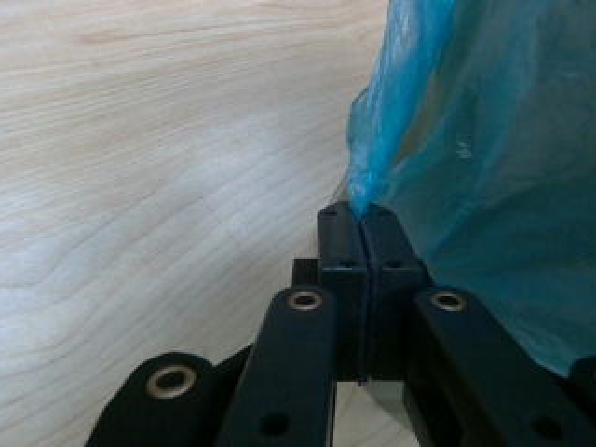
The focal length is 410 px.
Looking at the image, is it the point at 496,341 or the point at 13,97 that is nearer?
the point at 496,341

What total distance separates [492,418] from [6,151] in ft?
0.644

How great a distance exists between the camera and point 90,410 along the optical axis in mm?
140

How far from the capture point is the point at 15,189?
0.165m

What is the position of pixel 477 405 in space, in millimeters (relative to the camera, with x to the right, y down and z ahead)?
(23, 23, 50)

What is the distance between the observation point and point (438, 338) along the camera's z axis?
63mm

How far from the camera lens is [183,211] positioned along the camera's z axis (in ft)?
0.602

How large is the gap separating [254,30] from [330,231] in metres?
0.201

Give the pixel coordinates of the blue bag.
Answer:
(555,168)

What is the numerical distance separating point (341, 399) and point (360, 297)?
103 millimetres

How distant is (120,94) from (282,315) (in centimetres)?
17.4

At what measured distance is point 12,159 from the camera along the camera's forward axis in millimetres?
170

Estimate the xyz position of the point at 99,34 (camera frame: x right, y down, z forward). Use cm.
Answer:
(-10.3, -9.8, 21.3)

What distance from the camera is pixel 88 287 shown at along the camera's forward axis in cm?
15.7

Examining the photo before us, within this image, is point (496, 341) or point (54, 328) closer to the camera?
point (496, 341)

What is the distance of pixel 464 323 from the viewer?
0.066 metres

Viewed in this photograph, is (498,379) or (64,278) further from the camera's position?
(64,278)

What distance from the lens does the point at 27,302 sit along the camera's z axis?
14.8 centimetres
